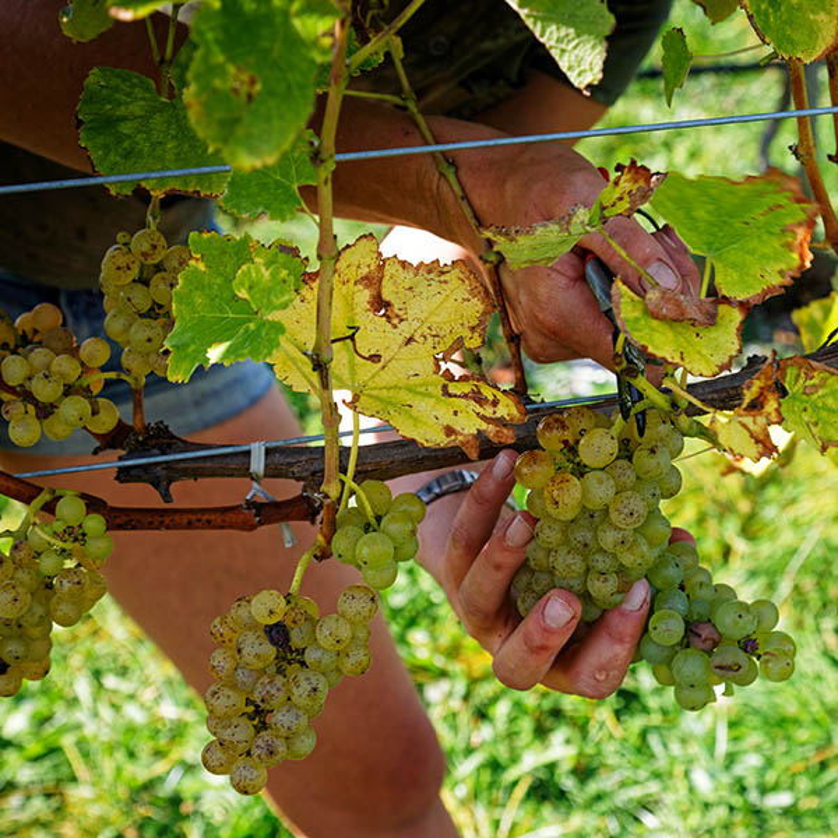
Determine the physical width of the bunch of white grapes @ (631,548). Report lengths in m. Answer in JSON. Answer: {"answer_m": 0.076}
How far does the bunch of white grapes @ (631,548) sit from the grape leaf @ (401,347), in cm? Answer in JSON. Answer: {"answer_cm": 11.8}
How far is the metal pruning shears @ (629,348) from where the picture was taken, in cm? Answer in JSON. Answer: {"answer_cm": 53.9}
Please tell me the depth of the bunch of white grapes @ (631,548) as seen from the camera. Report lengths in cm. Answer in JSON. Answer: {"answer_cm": 55.7}
